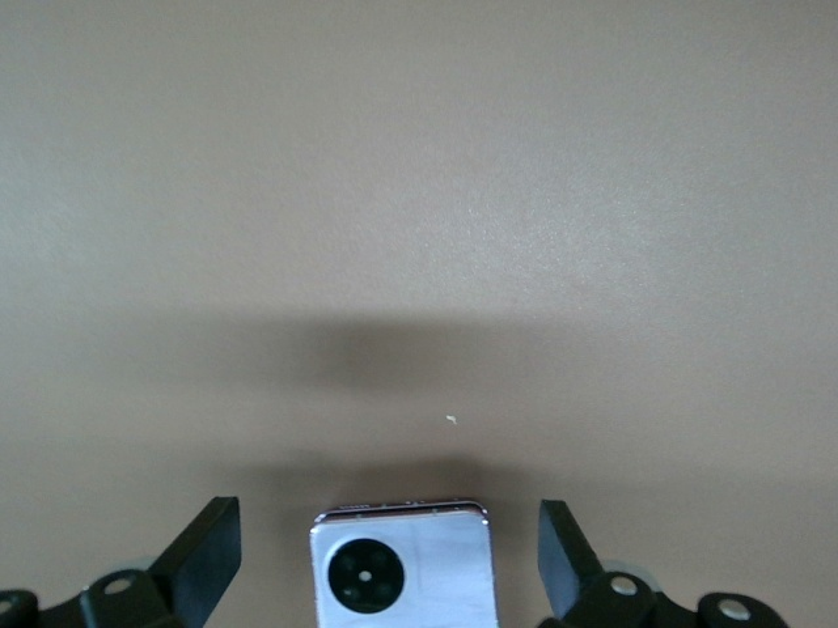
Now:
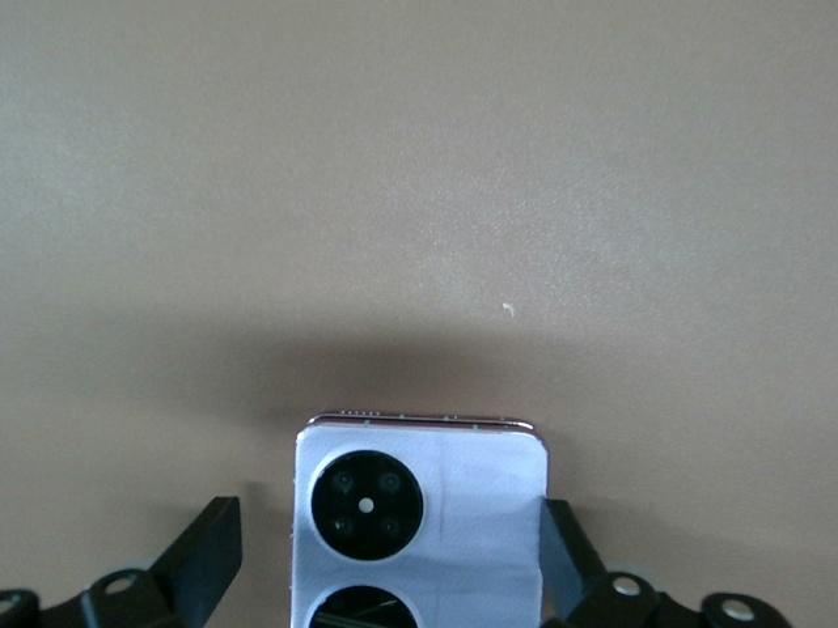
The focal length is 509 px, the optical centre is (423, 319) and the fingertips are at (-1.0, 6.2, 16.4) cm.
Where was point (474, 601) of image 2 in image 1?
out of view
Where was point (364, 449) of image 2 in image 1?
[359, 538]
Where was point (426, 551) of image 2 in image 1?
[411, 602]
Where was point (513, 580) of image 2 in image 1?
[474, 614]
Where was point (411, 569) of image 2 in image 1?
[402, 615]
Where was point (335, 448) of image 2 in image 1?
[339, 539]
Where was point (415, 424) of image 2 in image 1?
[393, 513]
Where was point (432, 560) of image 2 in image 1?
[416, 608]
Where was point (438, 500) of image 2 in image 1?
[414, 566]
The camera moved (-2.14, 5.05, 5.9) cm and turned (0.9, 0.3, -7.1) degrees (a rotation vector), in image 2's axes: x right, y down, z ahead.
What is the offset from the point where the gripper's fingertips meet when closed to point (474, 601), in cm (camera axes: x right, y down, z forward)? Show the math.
Same point in image 1: out of view, so can't triangulate
Estimated depth ≈ 14.6 cm
Right of the camera = (x - centre x) · depth / focal length = (474 - 423) · 14.6 / 509 = 1.5 cm
Down from the camera = (y - centre y) · depth / focal length = (601 - 319) · 14.6 / 509 = 8.1 cm
Offset = (right, down, depth) - fingertips = (1.5, 8.1, 14.6) - (-1.0, 6.2, 16.4) = (2.5, 1.9, -1.8) cm
Would closing now pinch that exact spot? no
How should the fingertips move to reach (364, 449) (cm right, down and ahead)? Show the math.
Same point in image 1: (359, 538)
Lens distortion: small
Without the rotation = (359, 538) rotated by (-0.9, -0.3, 7.1) degrees = (329, 538)
Shift in y = 538 - 449 = 89 px
Pixels from centre = 538 - 319 = 219 px
Depth = (focal length · move down - pixels from centre · move ahead) / shift = (509 · 5.05 - 219 · 5.9) / 89 = (2570.45 - 1292.1) / 89 = 1278.35 / 89 = 14.4 cm
Right of the camera = (x - centre x) · depth / focal length = (364 - 423) · 14.4 / 509 = -1.7 cm
Down from the camera = (y - centre y) · depth / focal length = (449 - 319) · 14.4 / 509 = 3.7 cm
Offset = (right, down, depth) - fingertips = (-1.7, 3.7, 14.4) - (-1.0, 6.2, 16.4) = (-0.7, -2.5, -2.0) cm
Would closing now pinch that exact spot? no
